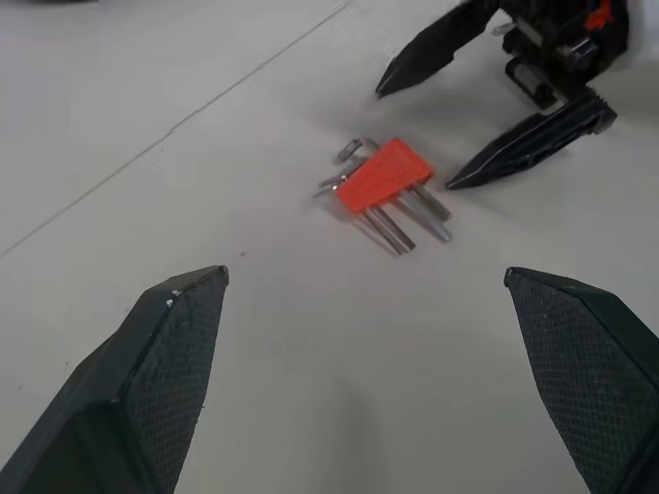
Could you check which is nearer to the camera, the spot at pixel column 575, row 57 or the spot at pixel column 126, row 195?
Answer: the spot at pixel column 575, row 57
How far is it from the spot at pixel column 542, row 390 over to the spot at pixel column 547, row 312, in millimeters? No need to be exact.
Answer: approximately 18 mm
The spot at pixel column 575, row 57 is how far from the spot at pixel column 557, row 343, in millimeters? No need to be exact.
Answer: approximately 160 mm
Which is at less depth: the spot at pixel column 411, row 51 or the spot at pixel column 542, row 390?
Answer: the spot at pixel column 542, row 390
